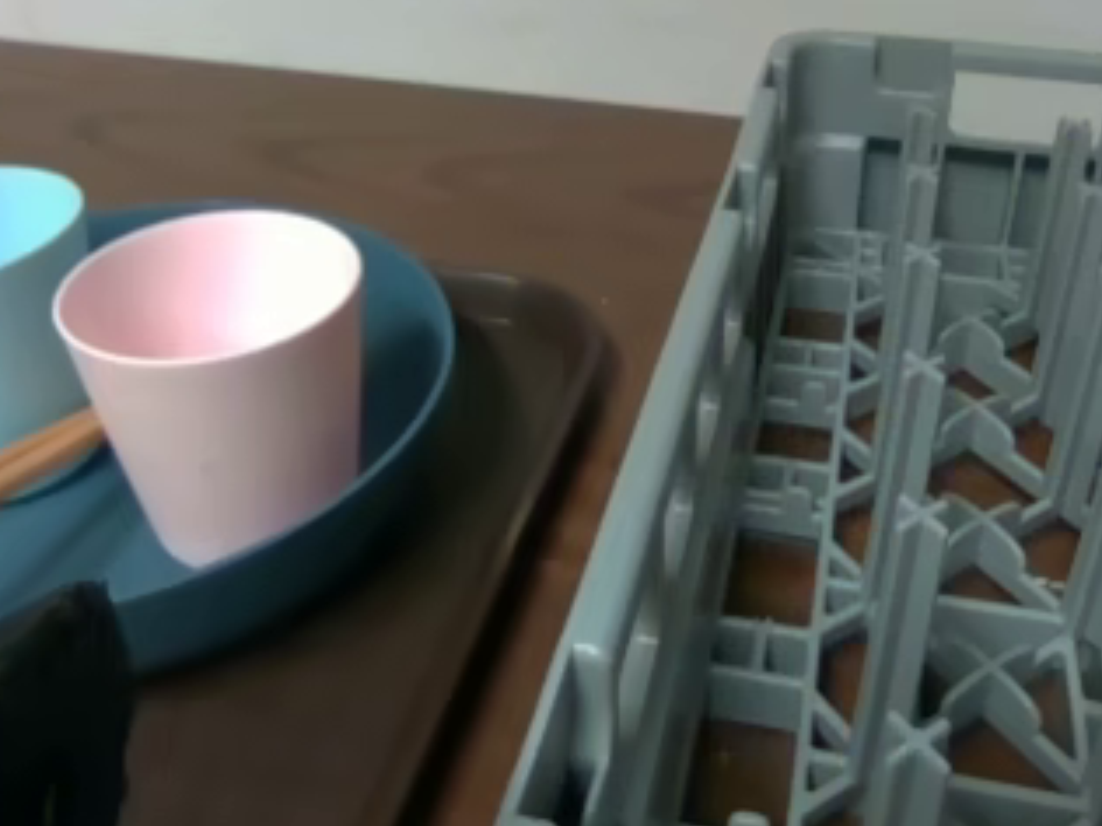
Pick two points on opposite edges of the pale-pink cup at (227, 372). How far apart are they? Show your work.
Physical size ≈ 6.7 cm
Edge pixels: (109, 429), (359, 311)
Size in pixels = sqrt((359 - 109)^2 + (429 - 311)^2) = 276 px
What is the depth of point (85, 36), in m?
0.70
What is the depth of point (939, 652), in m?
0.29
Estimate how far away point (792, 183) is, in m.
0.46
